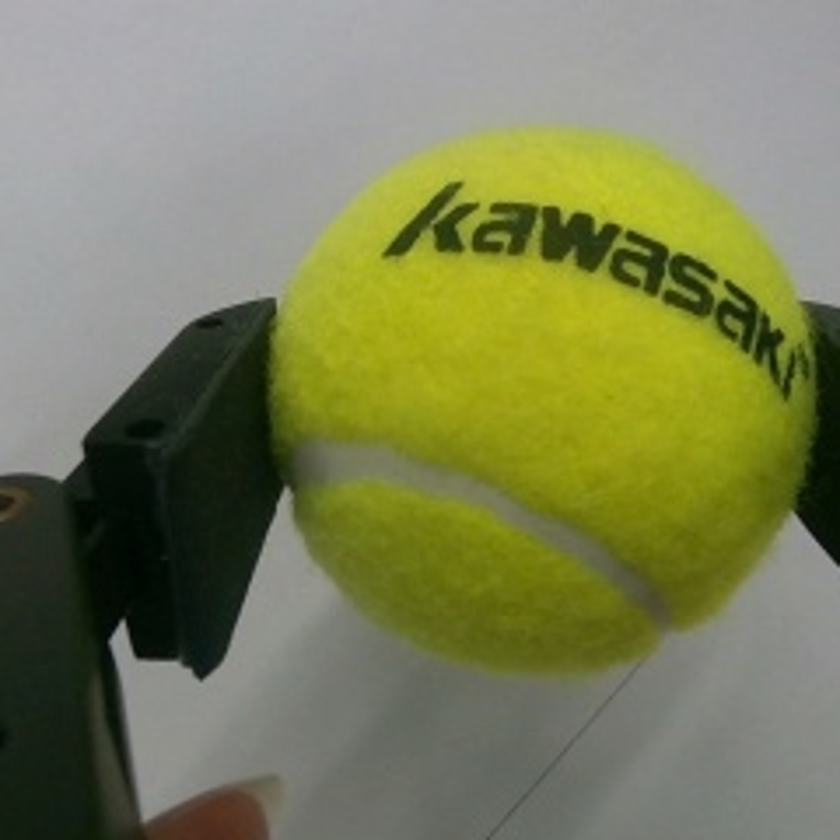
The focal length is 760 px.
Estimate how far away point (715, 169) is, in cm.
20.8
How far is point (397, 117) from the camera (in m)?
0.207
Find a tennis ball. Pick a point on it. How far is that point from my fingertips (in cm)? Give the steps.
Where the fingertips would meet: at (516, 387), depth ≈ 10.8 cm
Tennis ball: at (540, 341), depth ≈ 7.8 cm
Forward = object depth - fingertip depth = 7.8 - 10.8 = -3.0 cm
Right of the fingertips ≈ 0.1 cm
Down from the fingertips ≈ -0.3 cm
Distance = sqrt(forward^2 + right^2 + down^2) = sqrt((-3.0)^2 + 0.1^2 + (-0.3)^2) = 3.0 cm
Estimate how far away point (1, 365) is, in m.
0.174
